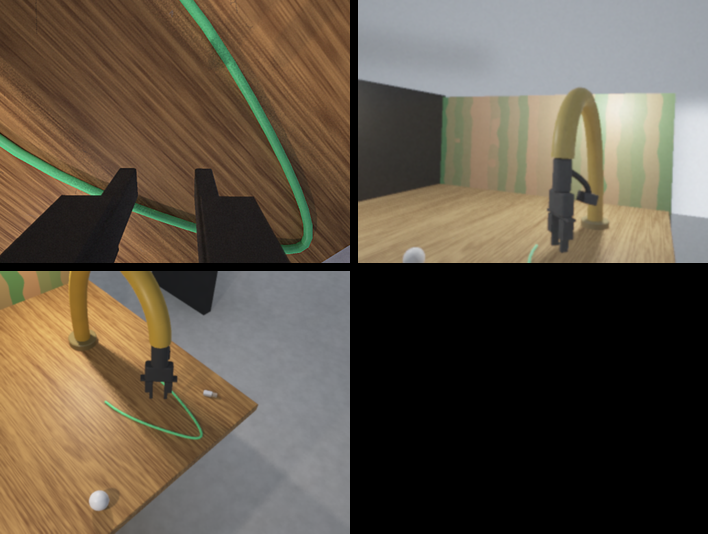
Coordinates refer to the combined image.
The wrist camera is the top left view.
### Depth ordering question: pixel [89, 163] in front of pixel [204, 81] relative to the camera?
(A) Yes
(B) No
B

### How far into the scene is pixel [18, 227], counting from the camera?
(A) 18.4 cm
(B) 34.5 cm
A

### Of pixel [20, 117] and pixel [163, 8], which sits deeper in the scene?
(A) pixel [20, 117]
(B) pixel [163, 8]
A

### Report the depth value at pixel [334, 170].
(A) 8.9 cm
(B) 15.3 cm
(C) 5.2 cm
B

### Pixel [269, 143] is how far from the camera?
(A) 14.9 cm
(B) 6.3 cm
(C) 9.7 cm
A

